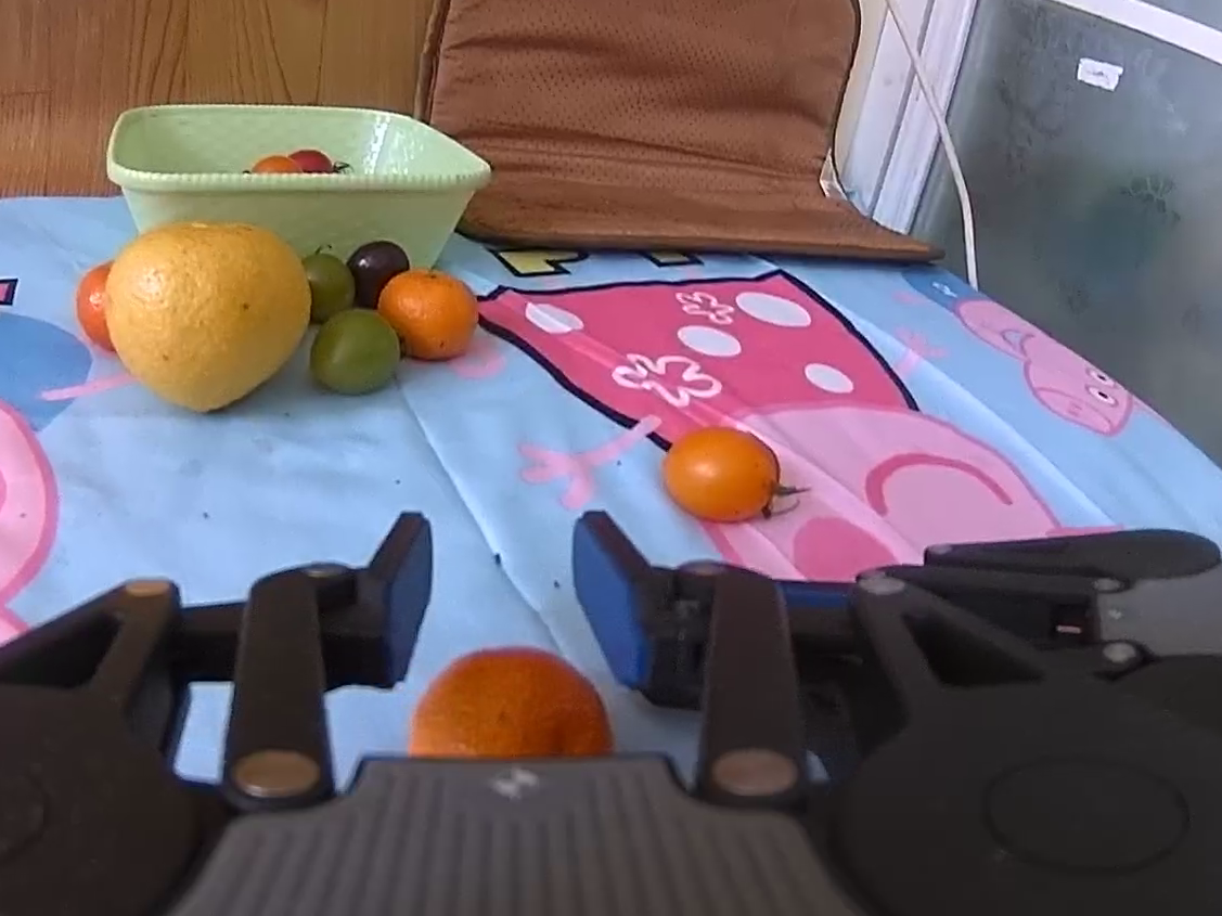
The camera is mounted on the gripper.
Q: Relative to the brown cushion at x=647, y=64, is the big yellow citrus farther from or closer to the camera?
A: Closer.
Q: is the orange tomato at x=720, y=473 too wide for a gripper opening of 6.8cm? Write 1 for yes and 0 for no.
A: 0
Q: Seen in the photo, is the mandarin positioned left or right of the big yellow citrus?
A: Right.
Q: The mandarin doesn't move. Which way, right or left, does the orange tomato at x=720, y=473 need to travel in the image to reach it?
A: Left.
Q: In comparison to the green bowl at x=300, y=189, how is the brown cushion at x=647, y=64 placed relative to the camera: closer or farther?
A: Farther.
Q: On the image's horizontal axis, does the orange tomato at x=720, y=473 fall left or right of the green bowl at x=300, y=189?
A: Right.
